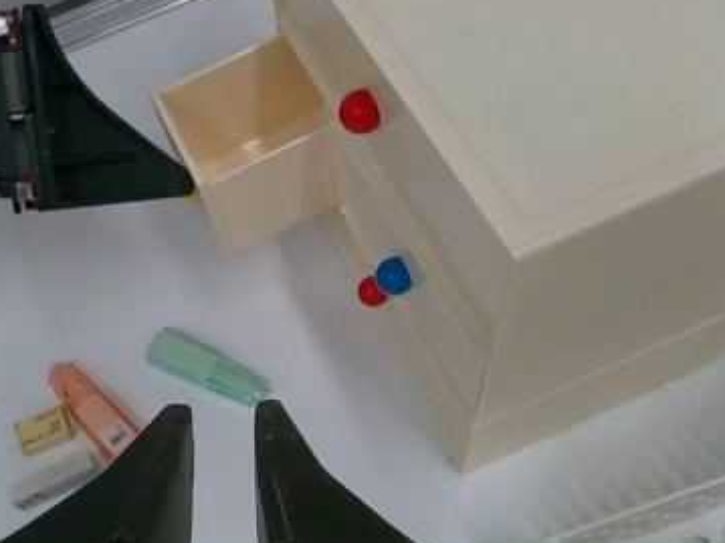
the spot at (110, 414) depth from viewpoint	480mm
distance from camera to the spot at (77, 112)	391mm
the spot at (570, 69) depth	301mm
the spot at (85, 515) depth value	87mm
